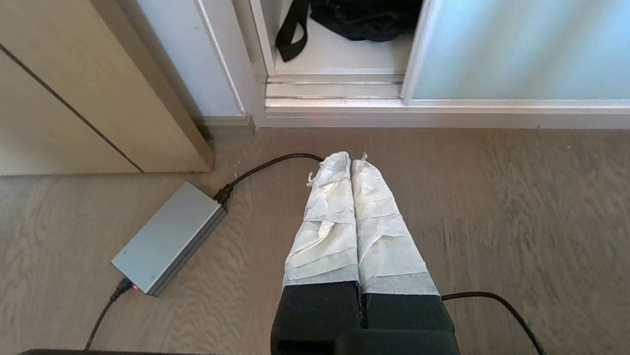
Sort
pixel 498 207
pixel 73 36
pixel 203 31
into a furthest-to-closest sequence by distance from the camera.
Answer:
1. pixel 498 207
2. pixel 203 31
3. pixel 73 36

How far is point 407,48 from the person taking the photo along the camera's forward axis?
85.0 centimetres

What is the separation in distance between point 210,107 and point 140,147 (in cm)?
16.8

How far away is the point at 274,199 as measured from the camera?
782mm

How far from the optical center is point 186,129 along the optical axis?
0.656 m

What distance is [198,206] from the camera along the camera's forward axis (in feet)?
2.364

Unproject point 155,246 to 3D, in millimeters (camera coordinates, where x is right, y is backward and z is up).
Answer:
(-319, -689, -138)

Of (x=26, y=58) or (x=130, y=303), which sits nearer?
(x=26, y=58)

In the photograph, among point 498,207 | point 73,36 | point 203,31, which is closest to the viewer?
point 73,36

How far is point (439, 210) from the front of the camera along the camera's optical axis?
75.6cm

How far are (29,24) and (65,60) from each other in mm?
59

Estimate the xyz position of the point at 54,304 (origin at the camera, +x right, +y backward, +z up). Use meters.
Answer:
(-0.539, -0.707, -0.262)

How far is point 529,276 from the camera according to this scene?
689 mm

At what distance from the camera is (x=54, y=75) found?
1.630ft

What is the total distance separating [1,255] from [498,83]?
1.136 meters

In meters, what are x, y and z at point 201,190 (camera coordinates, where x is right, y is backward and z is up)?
(-0.259, -0.796, -0.030)

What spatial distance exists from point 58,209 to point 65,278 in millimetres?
167

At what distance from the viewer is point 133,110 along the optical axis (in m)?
0.574

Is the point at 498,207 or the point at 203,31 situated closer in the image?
the point at 203,31

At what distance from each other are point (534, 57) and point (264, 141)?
0.588 m

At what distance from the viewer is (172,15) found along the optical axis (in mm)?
542

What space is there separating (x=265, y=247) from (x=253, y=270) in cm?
5.2

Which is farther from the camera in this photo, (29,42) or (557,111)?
(557,111)
